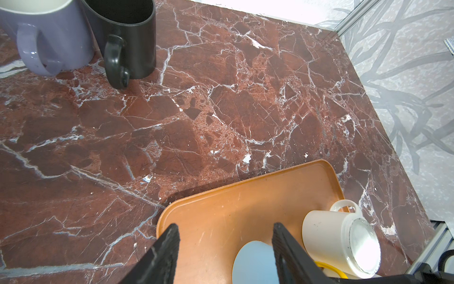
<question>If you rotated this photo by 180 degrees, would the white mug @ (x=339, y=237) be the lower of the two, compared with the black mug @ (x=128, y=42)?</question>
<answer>no</answer>
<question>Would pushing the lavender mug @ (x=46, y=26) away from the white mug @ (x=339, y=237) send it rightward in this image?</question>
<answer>no</answer>
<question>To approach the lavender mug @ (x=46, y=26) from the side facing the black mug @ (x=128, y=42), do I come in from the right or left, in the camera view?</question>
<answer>right</answer>
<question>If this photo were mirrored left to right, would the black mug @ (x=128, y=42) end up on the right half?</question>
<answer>yes</answer>
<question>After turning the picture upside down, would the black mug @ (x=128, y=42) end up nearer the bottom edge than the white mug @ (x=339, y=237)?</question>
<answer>yes</answer>
